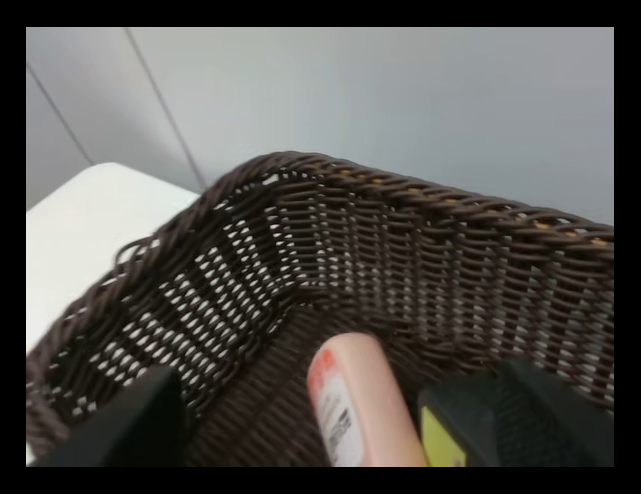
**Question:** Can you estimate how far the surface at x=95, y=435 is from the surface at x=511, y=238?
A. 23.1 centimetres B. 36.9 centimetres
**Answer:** A

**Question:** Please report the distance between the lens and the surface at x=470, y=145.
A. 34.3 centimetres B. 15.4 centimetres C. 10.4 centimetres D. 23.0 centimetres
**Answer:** A

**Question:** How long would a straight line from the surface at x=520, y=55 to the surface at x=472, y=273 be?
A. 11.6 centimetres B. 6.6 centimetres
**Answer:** A

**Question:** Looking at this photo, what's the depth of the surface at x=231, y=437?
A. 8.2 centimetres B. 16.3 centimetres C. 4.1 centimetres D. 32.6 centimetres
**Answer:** D

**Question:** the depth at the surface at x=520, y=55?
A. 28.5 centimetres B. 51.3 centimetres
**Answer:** A

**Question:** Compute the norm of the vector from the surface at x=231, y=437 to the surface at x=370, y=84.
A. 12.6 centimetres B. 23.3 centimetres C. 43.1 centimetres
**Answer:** B

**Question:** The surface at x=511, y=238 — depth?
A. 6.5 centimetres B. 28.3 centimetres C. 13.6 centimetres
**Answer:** B

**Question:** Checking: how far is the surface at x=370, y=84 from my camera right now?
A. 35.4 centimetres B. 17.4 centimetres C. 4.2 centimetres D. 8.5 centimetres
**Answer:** A

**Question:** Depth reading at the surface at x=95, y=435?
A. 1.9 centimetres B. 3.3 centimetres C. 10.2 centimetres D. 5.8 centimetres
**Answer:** C

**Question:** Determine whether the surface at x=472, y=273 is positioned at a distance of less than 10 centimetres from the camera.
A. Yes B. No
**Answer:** B

